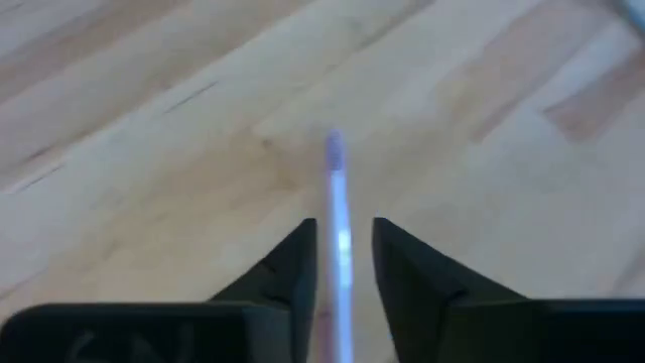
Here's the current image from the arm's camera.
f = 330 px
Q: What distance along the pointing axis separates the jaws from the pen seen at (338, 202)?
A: 5.8 centimeters.
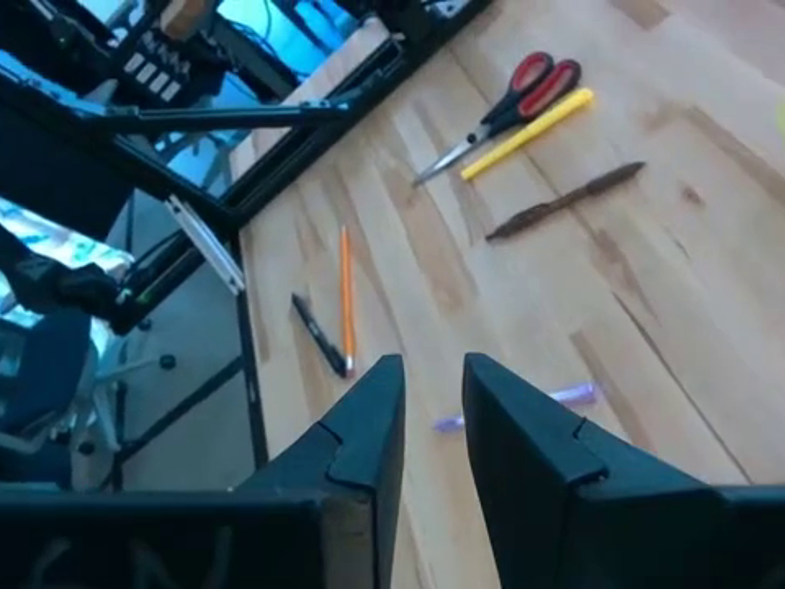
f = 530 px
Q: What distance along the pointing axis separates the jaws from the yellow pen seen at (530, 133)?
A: 41.4 centimeters.
